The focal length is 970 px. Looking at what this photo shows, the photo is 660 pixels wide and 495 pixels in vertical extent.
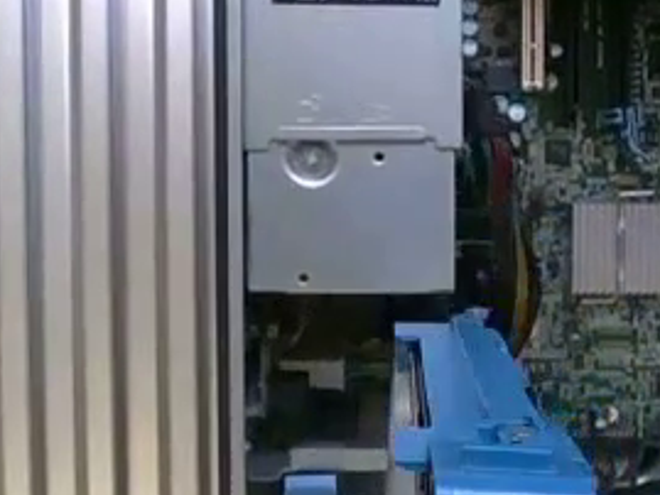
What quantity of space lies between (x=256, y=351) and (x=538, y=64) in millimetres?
189

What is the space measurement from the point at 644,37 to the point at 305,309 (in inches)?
8.07

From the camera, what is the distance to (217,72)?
0.953ft

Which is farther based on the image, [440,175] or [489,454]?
[440,175]

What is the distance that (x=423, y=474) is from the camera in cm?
13.1

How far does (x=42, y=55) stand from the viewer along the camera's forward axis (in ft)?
1.50

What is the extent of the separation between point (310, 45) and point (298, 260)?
64 millimetres

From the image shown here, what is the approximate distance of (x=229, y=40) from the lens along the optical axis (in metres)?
0.29

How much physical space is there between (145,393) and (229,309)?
7.28 inches

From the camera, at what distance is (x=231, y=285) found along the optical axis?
0.961ft

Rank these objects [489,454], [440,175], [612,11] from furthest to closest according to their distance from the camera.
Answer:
[612,11] > [440,175] > [489,454]

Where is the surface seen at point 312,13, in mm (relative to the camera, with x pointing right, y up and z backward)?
(-5, 69, -291)

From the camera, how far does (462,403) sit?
15.1cm

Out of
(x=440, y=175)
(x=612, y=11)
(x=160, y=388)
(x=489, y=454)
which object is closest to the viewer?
(x=489, y=454)

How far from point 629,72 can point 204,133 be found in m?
0.20

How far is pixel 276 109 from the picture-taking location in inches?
11.49

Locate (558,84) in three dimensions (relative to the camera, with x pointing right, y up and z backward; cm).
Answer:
(10.2, 7.3, -42.9)

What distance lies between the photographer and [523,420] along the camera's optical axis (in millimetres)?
139

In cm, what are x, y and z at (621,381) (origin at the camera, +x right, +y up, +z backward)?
(13.3, -6.1, -43.2)

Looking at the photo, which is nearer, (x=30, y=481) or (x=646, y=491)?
(x=646, y=491)

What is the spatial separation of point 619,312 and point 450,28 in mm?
194

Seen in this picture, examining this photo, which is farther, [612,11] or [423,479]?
[612,11]

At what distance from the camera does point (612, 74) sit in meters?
0.43
